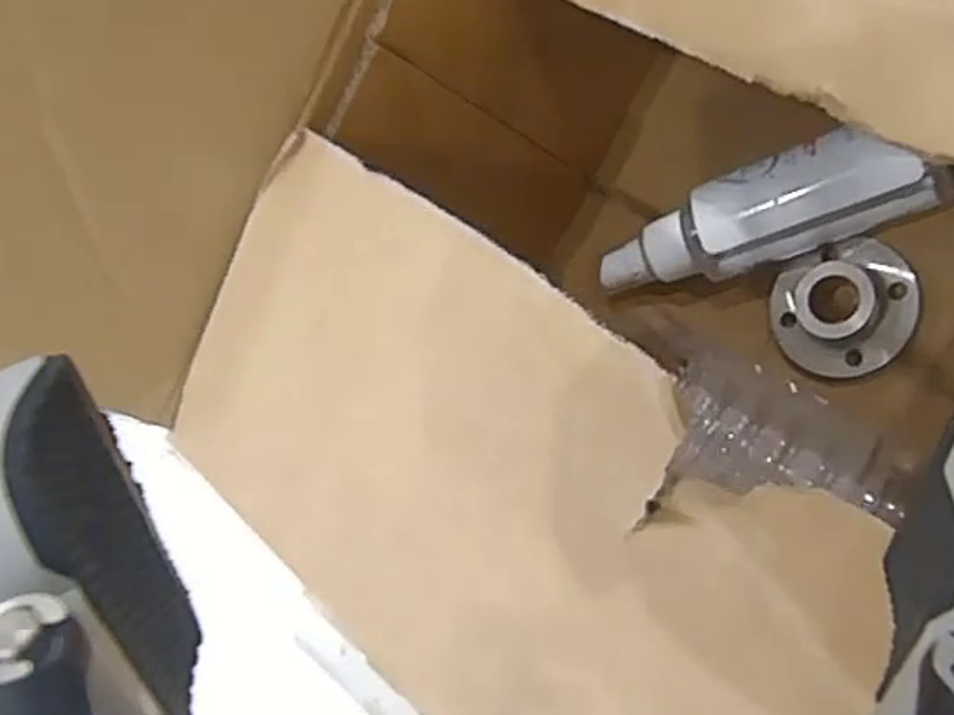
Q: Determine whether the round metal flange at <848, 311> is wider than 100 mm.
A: no
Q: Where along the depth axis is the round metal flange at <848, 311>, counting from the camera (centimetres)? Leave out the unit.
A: 32.8
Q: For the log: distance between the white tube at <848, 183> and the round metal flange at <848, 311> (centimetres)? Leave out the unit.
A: 5.1
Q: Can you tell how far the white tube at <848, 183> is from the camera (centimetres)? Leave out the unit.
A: 30.6
